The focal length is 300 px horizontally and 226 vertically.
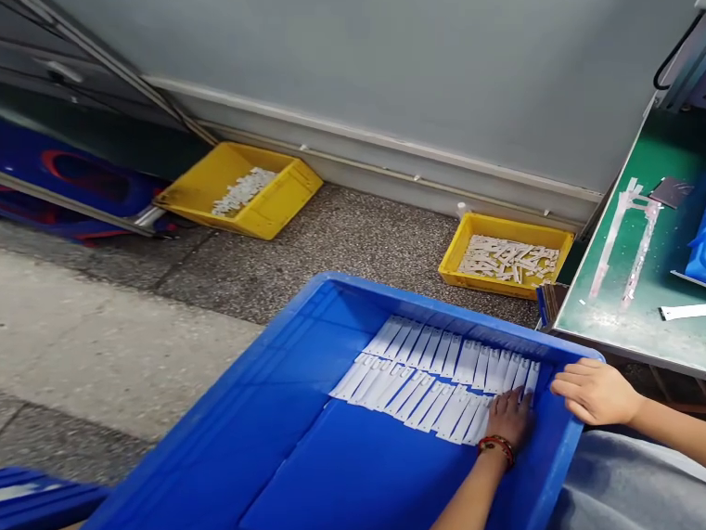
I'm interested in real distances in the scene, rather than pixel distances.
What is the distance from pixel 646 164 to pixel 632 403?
0.50 m

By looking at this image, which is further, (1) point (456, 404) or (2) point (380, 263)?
(2) point (380, 263)

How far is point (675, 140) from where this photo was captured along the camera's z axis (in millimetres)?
386

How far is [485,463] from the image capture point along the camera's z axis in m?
0.37

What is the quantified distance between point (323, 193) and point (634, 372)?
1868 mm

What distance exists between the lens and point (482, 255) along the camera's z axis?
4.418 feet

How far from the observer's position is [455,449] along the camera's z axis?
503 millimetres

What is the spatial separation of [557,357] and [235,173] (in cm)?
205.9

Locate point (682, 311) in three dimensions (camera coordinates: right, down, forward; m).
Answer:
(0.387, 0.072, 0.246)

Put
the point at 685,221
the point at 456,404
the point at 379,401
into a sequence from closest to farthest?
the point at 685,221 < the point at 456,404 < the point at 379,401

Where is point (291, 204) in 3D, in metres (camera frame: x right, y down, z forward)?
(-0.252, -0.387, 1.901)

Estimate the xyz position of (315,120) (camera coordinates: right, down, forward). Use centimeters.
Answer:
(-10.1, -66.6, 135.5)

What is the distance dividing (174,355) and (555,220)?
1.83 m

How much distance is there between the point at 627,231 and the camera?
0.33 m

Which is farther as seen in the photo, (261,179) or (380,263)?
(261,179)

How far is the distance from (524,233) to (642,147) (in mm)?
875

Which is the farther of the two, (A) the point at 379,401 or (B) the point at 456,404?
(A) the point at 379,401

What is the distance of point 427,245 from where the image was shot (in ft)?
4.99

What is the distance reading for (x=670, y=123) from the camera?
0.40 meters

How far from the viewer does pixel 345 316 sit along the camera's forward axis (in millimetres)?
585

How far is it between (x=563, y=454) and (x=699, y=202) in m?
0.53

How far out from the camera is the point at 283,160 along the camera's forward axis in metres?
1.89

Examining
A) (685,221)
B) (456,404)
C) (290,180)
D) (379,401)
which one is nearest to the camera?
(685,221)
